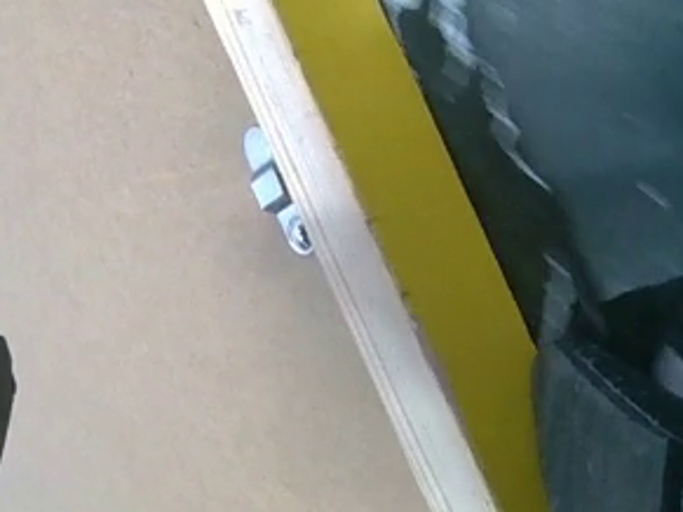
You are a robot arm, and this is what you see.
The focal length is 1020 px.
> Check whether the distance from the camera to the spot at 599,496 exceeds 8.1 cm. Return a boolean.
true
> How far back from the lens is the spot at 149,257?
22.7 cm
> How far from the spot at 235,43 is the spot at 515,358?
6.3 cm
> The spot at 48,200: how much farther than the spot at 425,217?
10.5 cm
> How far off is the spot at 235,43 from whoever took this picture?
15.3 cm
